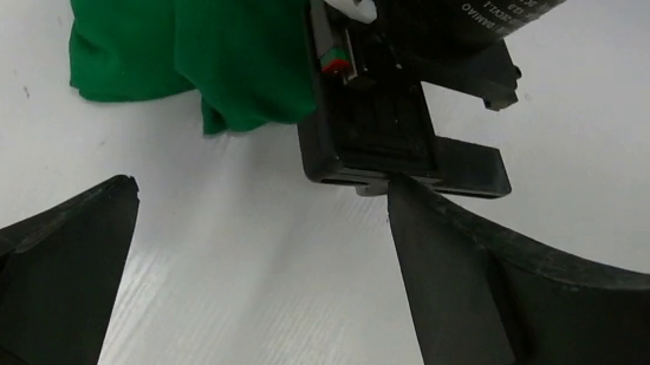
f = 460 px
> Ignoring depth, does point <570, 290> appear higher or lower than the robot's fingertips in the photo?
lower
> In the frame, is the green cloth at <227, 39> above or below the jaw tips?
above
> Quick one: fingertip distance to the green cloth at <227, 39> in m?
approximately 0.108 metres
